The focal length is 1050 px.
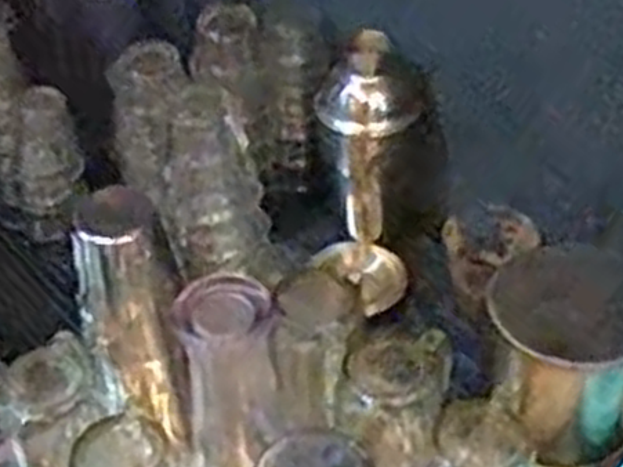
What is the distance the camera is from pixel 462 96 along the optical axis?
2.748ft

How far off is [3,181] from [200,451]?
33.8 centimetres

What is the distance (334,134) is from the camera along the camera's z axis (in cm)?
85.1

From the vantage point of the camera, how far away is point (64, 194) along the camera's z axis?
940mm

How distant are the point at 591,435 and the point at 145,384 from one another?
1.031 ft

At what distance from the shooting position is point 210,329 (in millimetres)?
631

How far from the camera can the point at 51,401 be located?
676 millimetres

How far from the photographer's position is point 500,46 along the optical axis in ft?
2.698

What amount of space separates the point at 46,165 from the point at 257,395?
1.031 ft

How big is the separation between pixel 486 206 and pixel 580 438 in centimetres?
20.6

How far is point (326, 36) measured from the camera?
898 mm

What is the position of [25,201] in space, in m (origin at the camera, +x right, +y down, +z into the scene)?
(-0.258, -0.029, 0.937)

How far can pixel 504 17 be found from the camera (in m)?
0.819

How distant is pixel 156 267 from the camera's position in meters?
0.707

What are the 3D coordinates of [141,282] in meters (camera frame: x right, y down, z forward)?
(-0.114, 0.033, 0.698)

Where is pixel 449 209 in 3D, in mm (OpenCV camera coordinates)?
(112, -19, 857)
